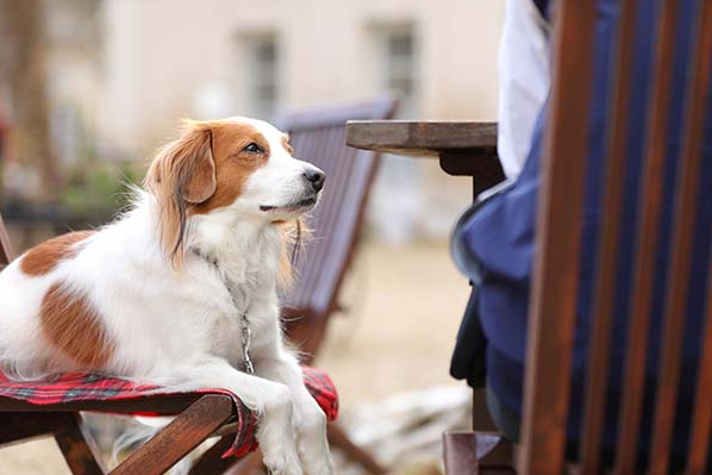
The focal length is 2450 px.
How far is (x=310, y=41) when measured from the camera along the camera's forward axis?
108 feet

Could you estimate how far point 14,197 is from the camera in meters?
17.9

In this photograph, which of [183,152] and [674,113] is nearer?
[674,113]

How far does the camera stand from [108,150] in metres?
31.5

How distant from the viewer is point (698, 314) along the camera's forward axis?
2871mm

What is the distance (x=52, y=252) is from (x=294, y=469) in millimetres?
980

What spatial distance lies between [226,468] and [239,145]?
0.82 meters

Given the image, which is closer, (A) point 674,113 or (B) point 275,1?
(A) point 674,113

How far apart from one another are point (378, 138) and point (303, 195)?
2.58ft

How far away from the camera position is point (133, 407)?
4232mm

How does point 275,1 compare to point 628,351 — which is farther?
point 275,1

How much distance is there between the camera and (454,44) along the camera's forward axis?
3098 centimetres

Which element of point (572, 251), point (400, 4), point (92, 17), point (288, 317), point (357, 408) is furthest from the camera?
point (92, 17)

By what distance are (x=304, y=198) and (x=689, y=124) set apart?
7.81 feet

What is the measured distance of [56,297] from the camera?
15.7 ft

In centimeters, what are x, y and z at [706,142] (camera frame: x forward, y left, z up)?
(281, -40, 11)

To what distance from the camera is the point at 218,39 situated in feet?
113

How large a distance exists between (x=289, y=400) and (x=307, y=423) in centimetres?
16

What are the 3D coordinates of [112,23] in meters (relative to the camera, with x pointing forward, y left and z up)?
(36.58, 3.64, 3.20)

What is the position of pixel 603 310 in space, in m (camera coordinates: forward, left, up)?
(2.59, -0.26, -0.08)

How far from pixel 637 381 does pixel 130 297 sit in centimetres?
211

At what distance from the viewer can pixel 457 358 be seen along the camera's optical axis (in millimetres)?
3592

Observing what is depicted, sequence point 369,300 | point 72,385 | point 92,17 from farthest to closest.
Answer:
point 92,17, point 369,300, point 72,385
